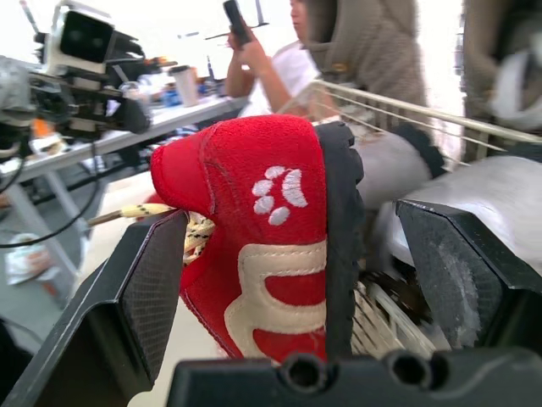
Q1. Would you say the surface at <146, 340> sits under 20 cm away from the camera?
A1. yes

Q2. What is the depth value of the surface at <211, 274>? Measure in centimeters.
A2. about 12.1 cm

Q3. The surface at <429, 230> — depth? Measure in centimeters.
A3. about 8.7 cm

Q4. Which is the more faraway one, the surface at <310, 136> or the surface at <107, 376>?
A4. the surface at <310, 136>

